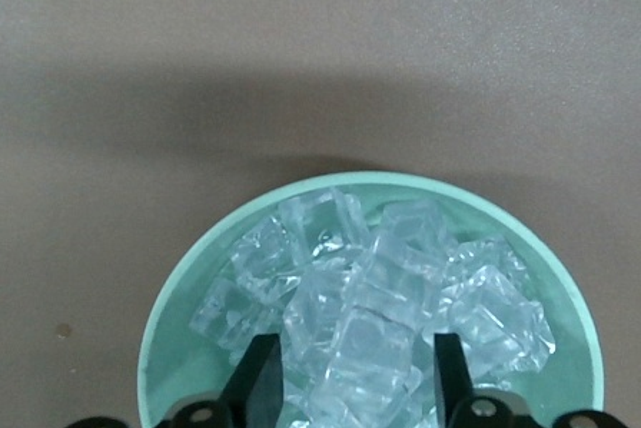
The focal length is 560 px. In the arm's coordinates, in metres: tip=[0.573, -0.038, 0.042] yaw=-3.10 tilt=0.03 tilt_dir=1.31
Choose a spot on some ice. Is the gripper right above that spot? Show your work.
Ice: at (324, 222)
Where the gripper would land: (357, 348)
Error right in the image ≈ -0.009 m
Error up in the image ≈ 0.039 m
Image right, in the arm's axes = (cos(yaw), sin(yaw)) = (cos(-3.10), sin(-3.10)) = (-0.999, -0.042)
Image up, in the arm's axes = (-sin(yaw), cos(yaw)) = (0.042, -0.999)
Move = error right × image right + error up × image up = -0.009 × (-0.999, -0.042) + 0.039 × (0.042, -0.999) = (0.011, -0.039) m
Target = tip + move = (0.573, -0.038) + (0.011, -0.039) = (0.584, -0.077) m
Length of the move = √(0.011² + (-0.039)²) = 0.041 m
Lined up (within 0.02 m)? 0.041 ≥ 0.02, so no
